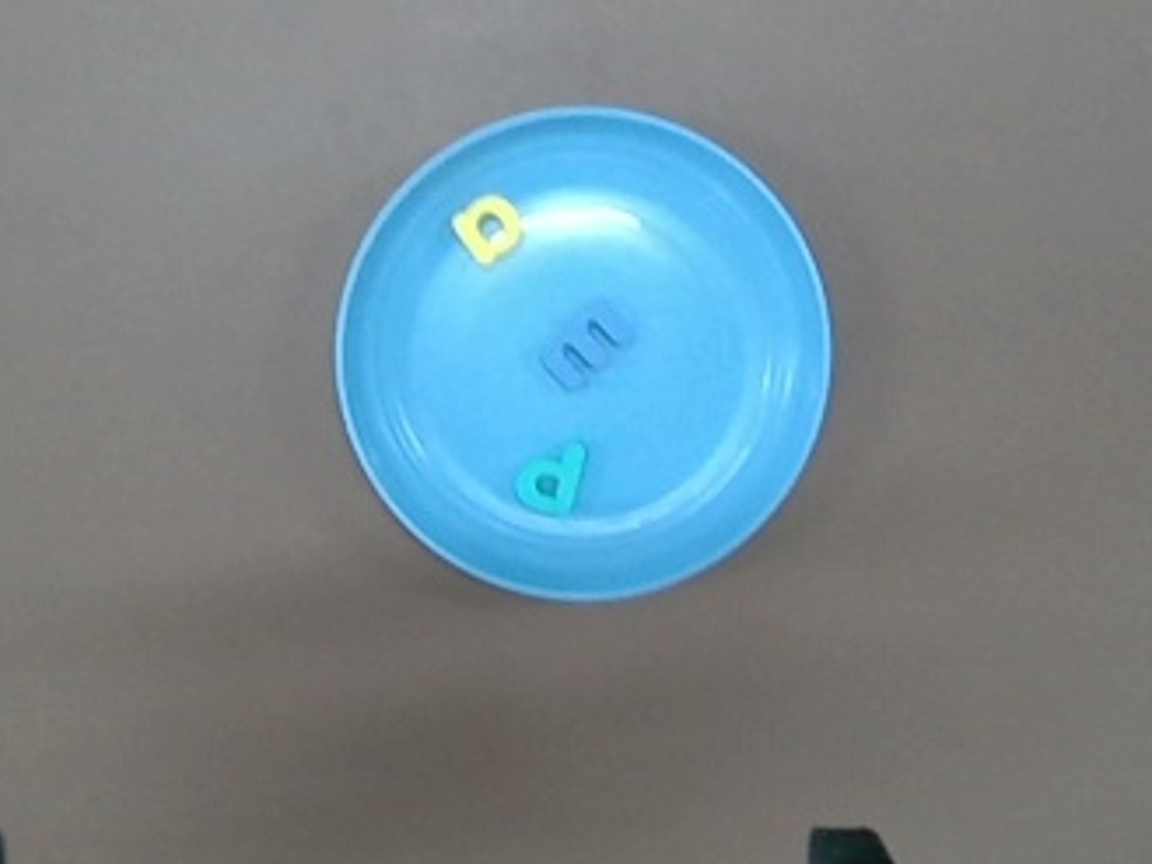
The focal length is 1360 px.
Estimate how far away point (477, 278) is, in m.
0.556
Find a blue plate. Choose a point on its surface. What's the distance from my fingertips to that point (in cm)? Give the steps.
Where the fingertips would meet: pixel (412, 860), depth ≈ 16.4 cm
Blue plate: pixel (583, 313), depth ≈ 55.7 cm
Ahead = object depth − fingertip depth = 55.7 − 16.4 = 39.3 cm
Right of the fingertips ≈ 4.5 cm
Down from the fingertips ≈ -7.6 cm
Total distance = √(ahead² + right² + down²) = √(39.3² + 4.5² + (-7.6)²) = 40.3 cm
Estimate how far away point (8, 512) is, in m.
0.567
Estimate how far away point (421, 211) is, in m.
0.545
